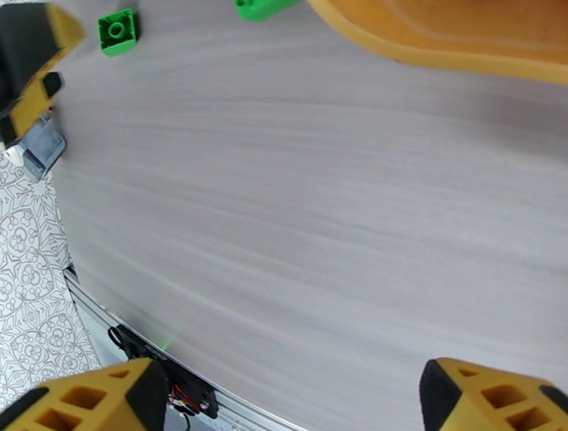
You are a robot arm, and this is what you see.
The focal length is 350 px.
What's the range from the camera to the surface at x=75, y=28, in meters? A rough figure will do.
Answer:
0.17 m.
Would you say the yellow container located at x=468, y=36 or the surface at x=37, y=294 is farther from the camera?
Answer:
The surface at x=37, y=294.
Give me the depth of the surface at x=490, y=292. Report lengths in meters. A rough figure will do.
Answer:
0.16 m.
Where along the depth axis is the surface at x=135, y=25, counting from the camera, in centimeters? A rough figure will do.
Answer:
24 cm.
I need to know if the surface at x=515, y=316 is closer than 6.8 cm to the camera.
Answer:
No.
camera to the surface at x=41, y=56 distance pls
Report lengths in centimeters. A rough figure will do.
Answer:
14 cm.
